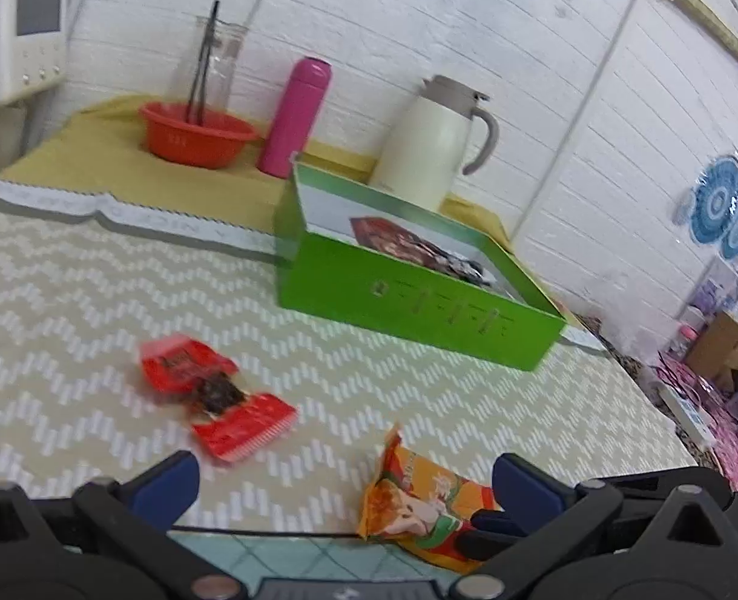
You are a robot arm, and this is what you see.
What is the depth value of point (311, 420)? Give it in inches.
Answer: Point (311, 420) sits about 10.2 inches away.
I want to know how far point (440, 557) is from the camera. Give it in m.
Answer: Looks like 0.200 metres.
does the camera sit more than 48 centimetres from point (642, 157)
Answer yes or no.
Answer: yes
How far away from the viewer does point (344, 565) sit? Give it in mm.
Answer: The depth is 184 millimetres.
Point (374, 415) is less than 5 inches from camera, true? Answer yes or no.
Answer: no
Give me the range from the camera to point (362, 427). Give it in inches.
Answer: It's about 10.8 inches away.
